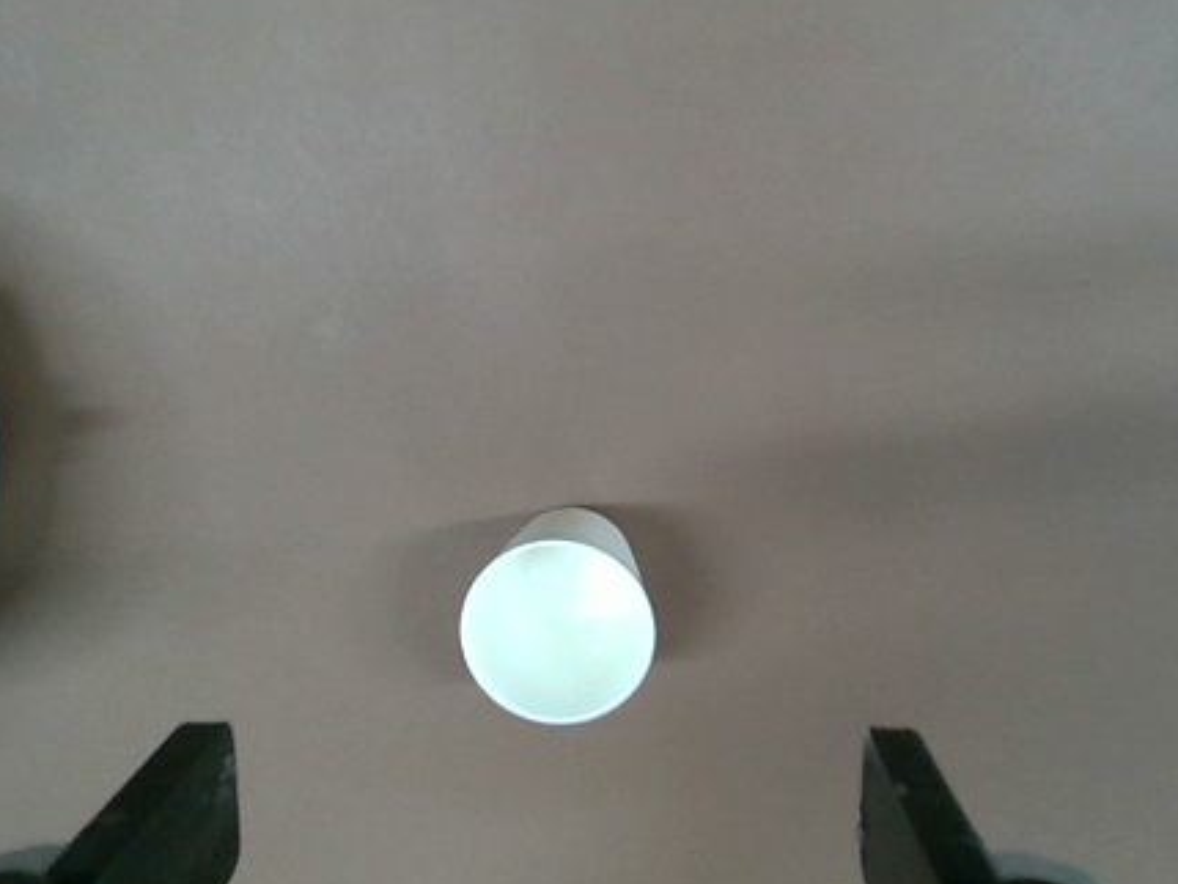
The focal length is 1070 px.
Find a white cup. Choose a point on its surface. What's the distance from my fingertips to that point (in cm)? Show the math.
Where the fingertips would meet: at (548, 785), depth: about 16.4 cm
White cup: at (556, 616), depth: about 41.8 cm
Forward = object depth - fingertip depth = 41.8 - 16.4 = 25.4 cm
Right of the fingertips: about -1.3 cm
Down from the fingertips: about 2.9 cm
Straight-line distance = sqrt(forward^2 + right^2 + down^2) = sqrt(25.4^2 + (-1.3)^2 + 2.9^2) = 25.6 cm
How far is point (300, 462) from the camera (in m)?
0.498
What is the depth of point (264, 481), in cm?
50.0
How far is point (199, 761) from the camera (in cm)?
13.8
